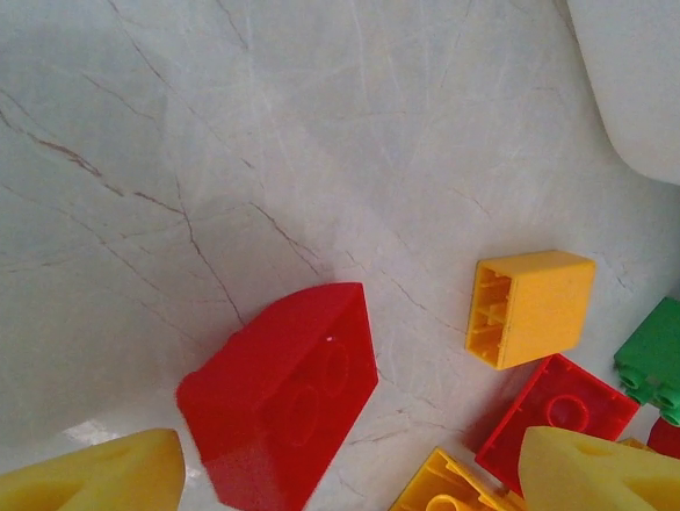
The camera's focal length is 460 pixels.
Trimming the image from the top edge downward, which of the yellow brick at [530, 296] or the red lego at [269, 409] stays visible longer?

The red lego

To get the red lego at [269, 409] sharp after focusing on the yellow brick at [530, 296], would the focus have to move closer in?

Yes

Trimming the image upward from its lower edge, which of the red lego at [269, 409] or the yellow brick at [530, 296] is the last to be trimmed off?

The yellow brick

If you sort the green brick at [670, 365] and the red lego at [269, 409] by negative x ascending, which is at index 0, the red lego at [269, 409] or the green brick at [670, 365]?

The green brick

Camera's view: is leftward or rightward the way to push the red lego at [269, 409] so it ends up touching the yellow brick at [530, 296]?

Rightward

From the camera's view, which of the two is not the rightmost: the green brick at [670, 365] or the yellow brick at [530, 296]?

The yellow brick

